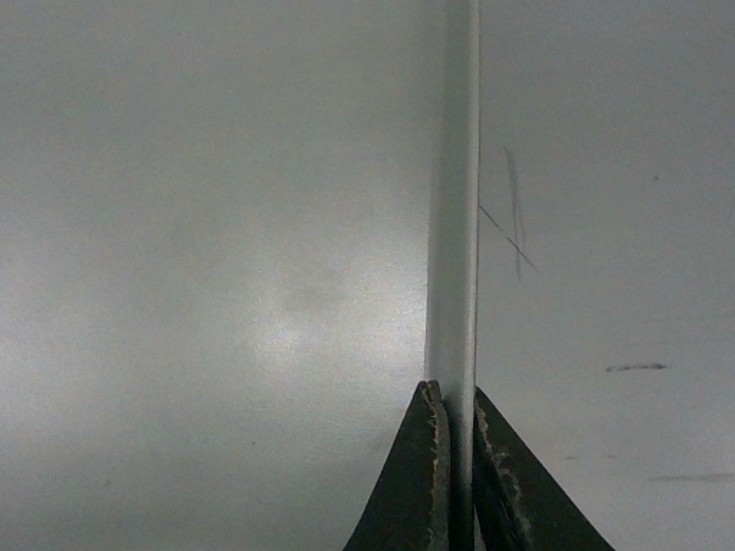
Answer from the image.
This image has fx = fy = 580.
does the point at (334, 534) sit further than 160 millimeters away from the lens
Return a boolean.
false
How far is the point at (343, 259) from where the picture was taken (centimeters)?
Roughly 12.2 centimeters from the viewpoint.
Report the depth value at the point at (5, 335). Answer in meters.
I'd estimate 0.133 meters.
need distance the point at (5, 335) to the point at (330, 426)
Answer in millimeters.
Around 80 millimeters.
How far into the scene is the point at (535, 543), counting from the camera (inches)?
About 2.6 inches.
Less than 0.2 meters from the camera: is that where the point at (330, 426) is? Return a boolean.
true
